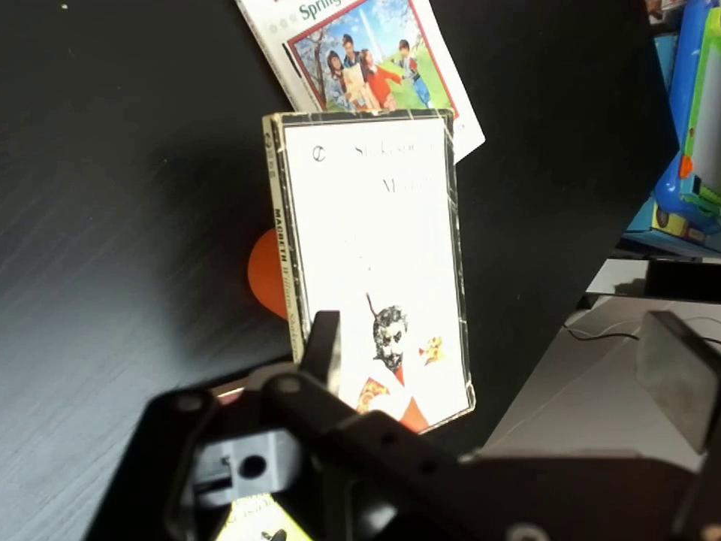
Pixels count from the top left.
Q1. Which of the two, point 310,423 or point 49,150, is further from the camera?
[A] point 49,150
[B] point 310,423
A1. [A]

Q2. Which of the two, point 505,298 or point 455,345, is further from the camera?
[A] point 455,345
[B] point 505,298
A2. [B]

Q3. Which of the two, point 695,376 or point 185,459, is further from the camera?
[A] point 695,376
[B] point 185,459
A3. [A]

Q4. Tell me how far into the scene point 206,282 sits, measured from the camera.
[A] 33.3 centimeters
[B] 16.8 centimeters
A4. [A]

